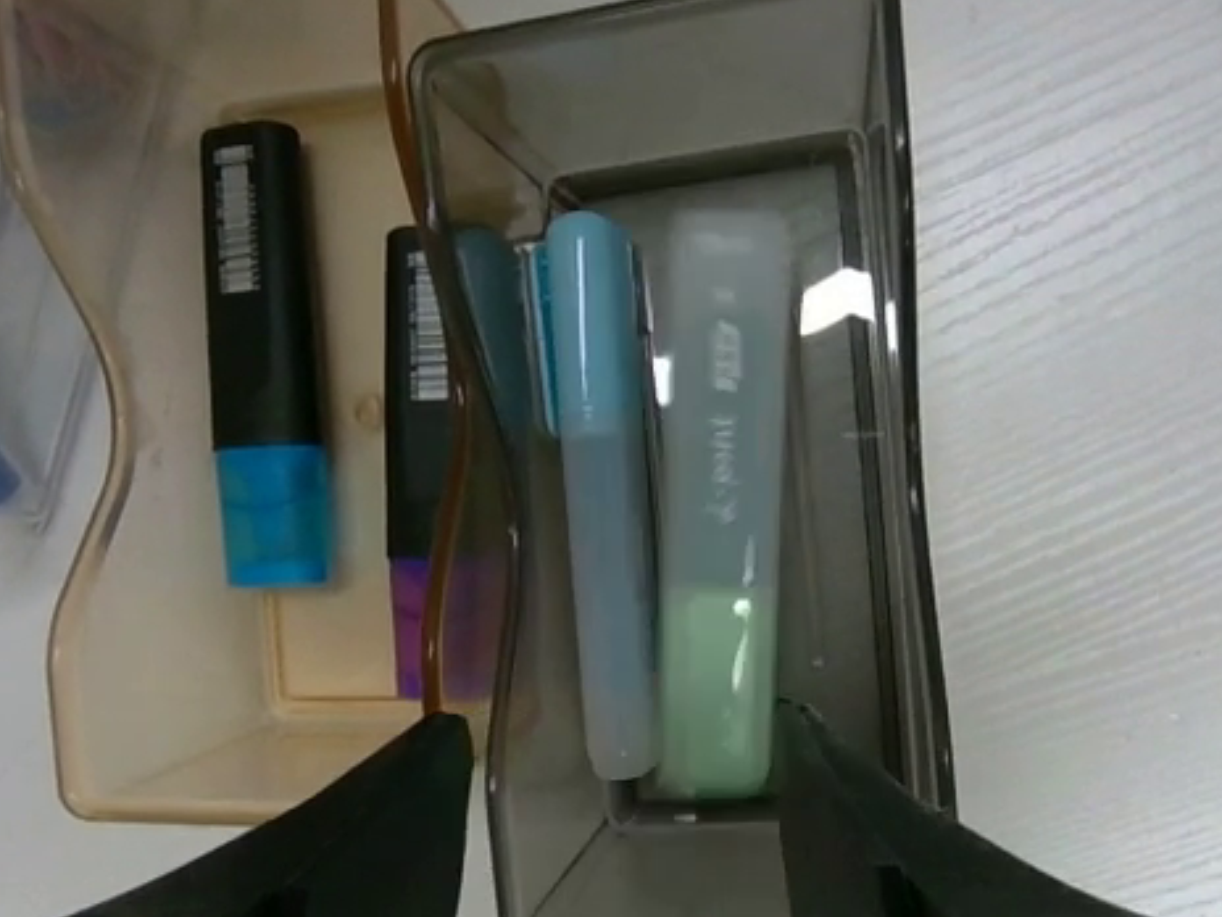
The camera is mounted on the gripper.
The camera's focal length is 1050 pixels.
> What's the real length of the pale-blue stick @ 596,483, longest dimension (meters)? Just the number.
0.116
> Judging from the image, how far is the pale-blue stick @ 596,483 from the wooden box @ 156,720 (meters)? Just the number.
0.108
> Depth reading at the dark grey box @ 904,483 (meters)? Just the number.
0.186
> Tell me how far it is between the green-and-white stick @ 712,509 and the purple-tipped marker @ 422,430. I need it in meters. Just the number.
0.065
